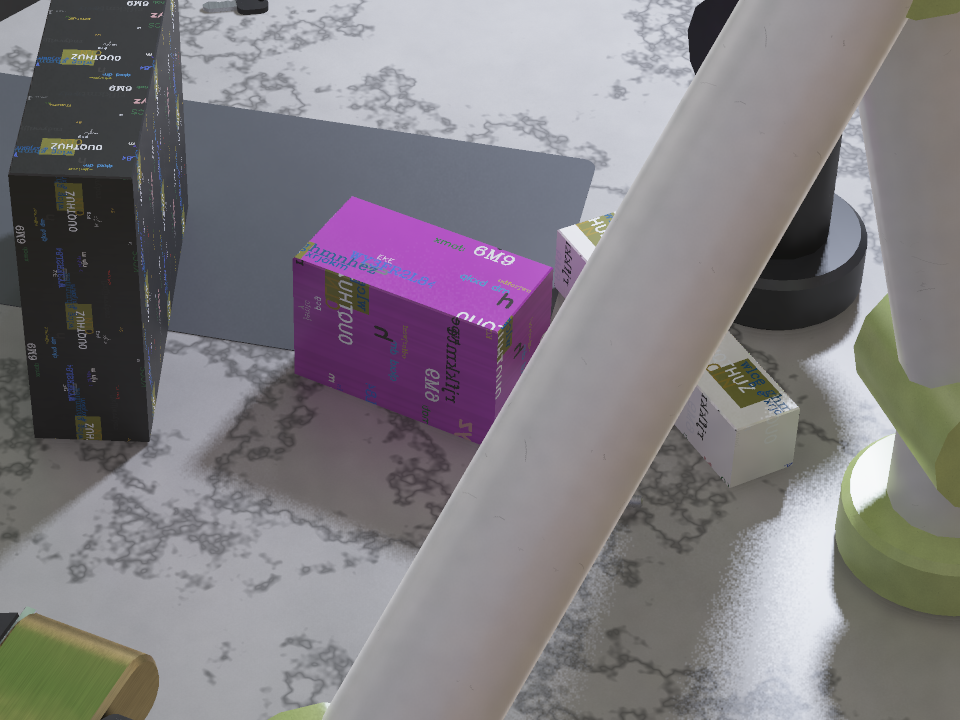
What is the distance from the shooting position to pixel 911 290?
50.09 inches

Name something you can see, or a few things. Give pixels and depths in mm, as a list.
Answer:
- box [100,214]: 1362 mm

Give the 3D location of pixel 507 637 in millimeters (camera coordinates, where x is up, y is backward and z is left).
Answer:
(-107, -1095, -11)

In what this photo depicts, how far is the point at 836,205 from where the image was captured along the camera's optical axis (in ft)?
5.146

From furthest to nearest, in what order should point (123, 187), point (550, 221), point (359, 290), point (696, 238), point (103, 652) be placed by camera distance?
point (550, 221)
point (359, 290)
point (123, 187)
point (103, 652)
point (696, 238)

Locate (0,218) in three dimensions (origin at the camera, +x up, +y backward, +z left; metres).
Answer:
(0.079, -1.594, 0.268)

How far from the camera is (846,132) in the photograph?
5.509 ft

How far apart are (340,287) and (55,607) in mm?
218

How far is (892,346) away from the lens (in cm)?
134.1

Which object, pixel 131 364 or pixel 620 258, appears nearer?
pixel 620 258

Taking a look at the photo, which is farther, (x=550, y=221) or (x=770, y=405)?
(x=550, y=221)

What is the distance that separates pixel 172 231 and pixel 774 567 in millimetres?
375

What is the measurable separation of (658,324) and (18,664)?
0.305 meters

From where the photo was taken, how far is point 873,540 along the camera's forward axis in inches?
54.09

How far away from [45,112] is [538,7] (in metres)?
0.467

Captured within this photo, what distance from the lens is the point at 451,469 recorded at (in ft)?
4.760

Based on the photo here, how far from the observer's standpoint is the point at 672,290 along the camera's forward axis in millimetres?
1098

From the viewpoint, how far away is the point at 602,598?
1.385 meters
